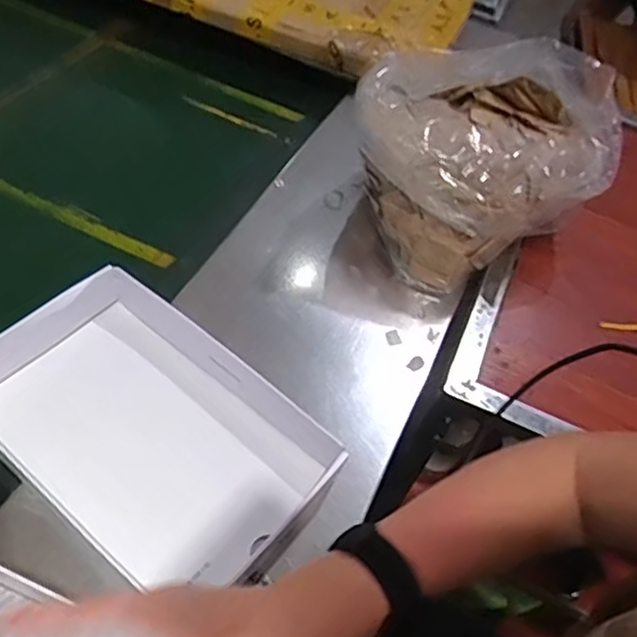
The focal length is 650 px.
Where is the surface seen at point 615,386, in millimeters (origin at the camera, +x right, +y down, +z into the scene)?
(297, 68, 650)

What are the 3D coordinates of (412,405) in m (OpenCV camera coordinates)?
(0.091, 0.084, 0.627)

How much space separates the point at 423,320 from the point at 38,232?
1.489 ft

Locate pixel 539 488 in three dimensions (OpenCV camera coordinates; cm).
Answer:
(13.2, 10.2, 39.0)

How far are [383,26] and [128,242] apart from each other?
0.490 meters

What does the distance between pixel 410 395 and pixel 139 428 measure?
259mm

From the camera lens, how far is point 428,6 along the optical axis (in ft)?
3.202

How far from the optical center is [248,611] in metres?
0.339

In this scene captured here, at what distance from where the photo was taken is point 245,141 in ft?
3.086

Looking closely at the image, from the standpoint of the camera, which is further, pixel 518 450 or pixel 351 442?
pixel 351 442

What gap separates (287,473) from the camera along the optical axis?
1.884 feet

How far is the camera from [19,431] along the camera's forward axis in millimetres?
571

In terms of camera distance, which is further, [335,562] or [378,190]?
[378,190]

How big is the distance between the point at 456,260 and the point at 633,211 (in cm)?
31.4

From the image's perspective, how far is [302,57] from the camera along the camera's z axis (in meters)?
0.931

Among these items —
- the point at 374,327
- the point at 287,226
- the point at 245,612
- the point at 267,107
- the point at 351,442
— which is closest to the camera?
the point at 245,612

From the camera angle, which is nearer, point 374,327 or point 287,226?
point 374,327

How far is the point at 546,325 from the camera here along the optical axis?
2.294 feet

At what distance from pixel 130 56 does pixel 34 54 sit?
20.0 centimetres

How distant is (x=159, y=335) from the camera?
0.633 m

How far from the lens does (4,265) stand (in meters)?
0.747

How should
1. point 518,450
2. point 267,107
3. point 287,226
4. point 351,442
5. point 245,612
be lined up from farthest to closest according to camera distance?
point 267,107 → point 287,226 → point 351,442 → point 518,450 → point 245,612

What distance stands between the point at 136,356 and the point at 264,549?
0.722 ft
